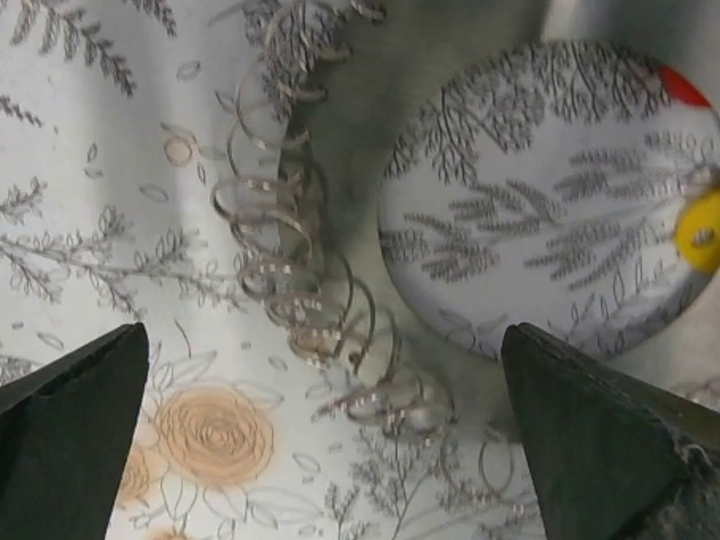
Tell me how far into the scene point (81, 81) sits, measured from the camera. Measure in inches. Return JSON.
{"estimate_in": 6.3}
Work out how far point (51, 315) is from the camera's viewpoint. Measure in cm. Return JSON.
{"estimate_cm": 18.7}
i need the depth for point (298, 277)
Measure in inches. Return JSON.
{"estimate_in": 6.9}
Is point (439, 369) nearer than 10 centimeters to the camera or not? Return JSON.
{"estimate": false}
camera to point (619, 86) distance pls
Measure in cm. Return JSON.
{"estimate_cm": 15.2}
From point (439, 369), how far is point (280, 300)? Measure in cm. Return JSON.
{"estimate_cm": 5.0}
